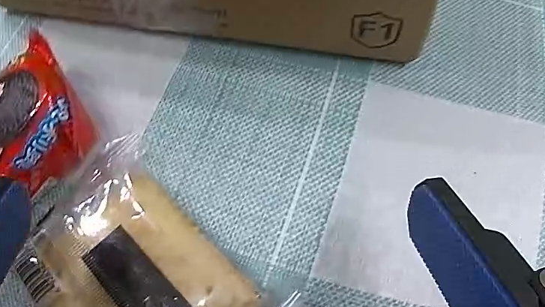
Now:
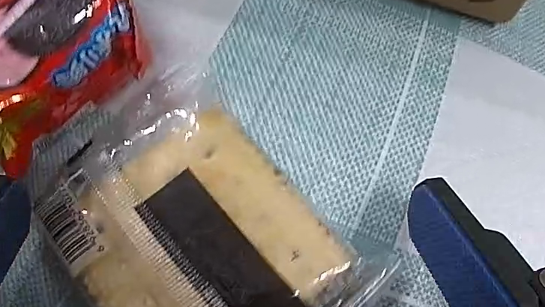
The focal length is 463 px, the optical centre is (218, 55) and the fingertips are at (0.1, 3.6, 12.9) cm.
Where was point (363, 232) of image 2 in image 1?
[280, 266]
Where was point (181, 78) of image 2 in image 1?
[119, 151]
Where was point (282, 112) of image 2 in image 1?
[206, 170]
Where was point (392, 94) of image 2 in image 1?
[303, 144]
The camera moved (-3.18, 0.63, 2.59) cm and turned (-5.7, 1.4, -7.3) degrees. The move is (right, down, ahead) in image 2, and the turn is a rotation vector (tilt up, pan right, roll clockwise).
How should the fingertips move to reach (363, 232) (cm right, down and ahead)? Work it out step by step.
Match in image 1: (280, 266)
Lens distortion: too large to triangulate
Depth by eye ~ 11.7 cm
Right of the camera ~ 4.0 cm
Down from the camera ~ 4.9 cm
Offset = (right, down, depth) - fingertips = (4.0, 4.9, 11.7) - (0.1, 3.6, 12.9) = (3.9, 1.3, -1.2) cm
Between the fingers? maybe
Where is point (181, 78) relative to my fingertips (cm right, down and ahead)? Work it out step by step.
Match in image 1: (119, 151)
Lens distortion: small
Without the rotation = (119, 151) rotated by (5.7, -1.4, 7.3) degrees = (100, 90)
Parallax in x = 100 - 181 = -81 px
Pixels from centre = 100 - 218 = -118 px
Depth = (focal length * move right - pixels from centre * move ahead) / parallax = (463 * (-3.18) - (-118) * 2.59) / (-81) = (-1472.34 - (-305.62)) / (-81) = -1166.72 / (-81) = 14.4 cm
Right of the camera = (x - centre x) * depth / focal length = (181 - 218) * 14.4 / 463 = -1.2 cm
Down from the camera = (y - centre y) * depth / focal length = (78 - 55) * 14.4 / 463 = 0.7 cm
Offset = (right, down, depth) - fingertips = (-1.2, 0.7, 14.4) - (0.1, 3.6, 12.9) = (-1.3, -2.9, 1.5) cm
Between the fingers? no
